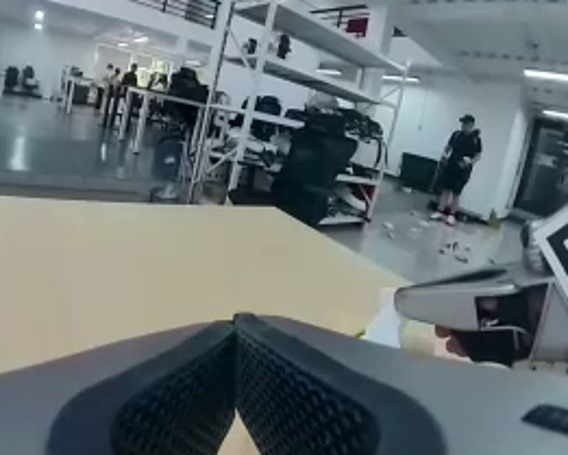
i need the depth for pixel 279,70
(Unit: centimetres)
239
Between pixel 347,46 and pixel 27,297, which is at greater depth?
pixel 347,46
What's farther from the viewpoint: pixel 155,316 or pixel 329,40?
pixel 329,40
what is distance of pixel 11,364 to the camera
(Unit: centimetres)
23
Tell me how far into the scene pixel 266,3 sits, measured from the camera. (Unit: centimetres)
197
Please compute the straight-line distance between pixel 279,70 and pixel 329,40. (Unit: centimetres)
62
